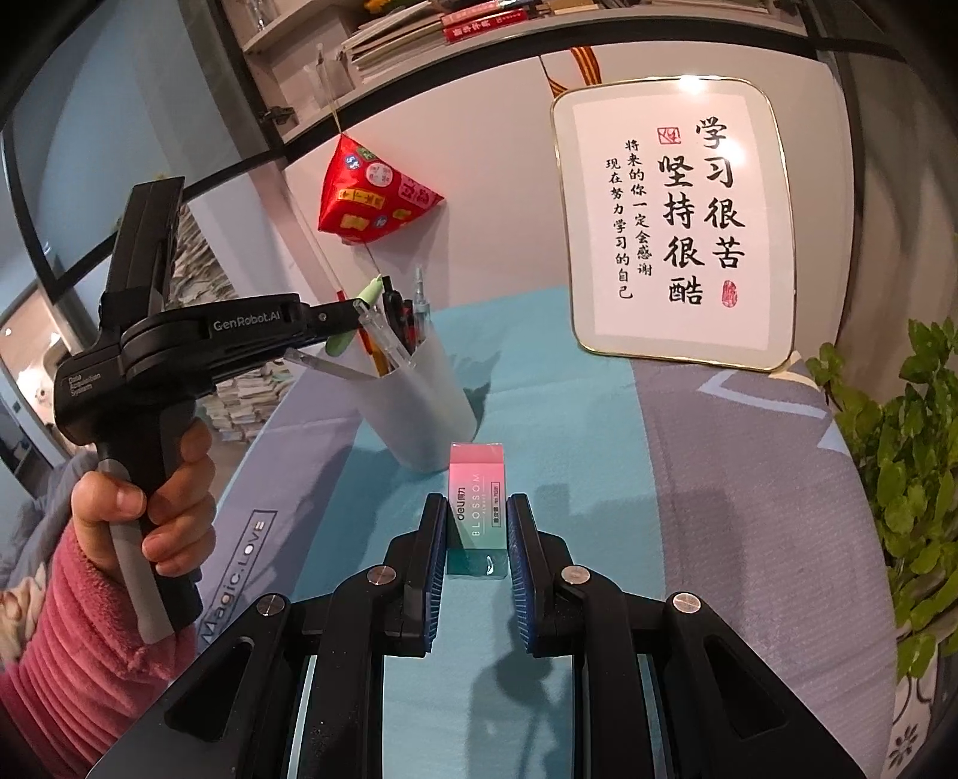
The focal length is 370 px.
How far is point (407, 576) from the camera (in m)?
0.08
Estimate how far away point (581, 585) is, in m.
0.07
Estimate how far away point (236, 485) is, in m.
0.35
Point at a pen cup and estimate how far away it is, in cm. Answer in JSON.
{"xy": [420, 412], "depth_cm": 23.9}
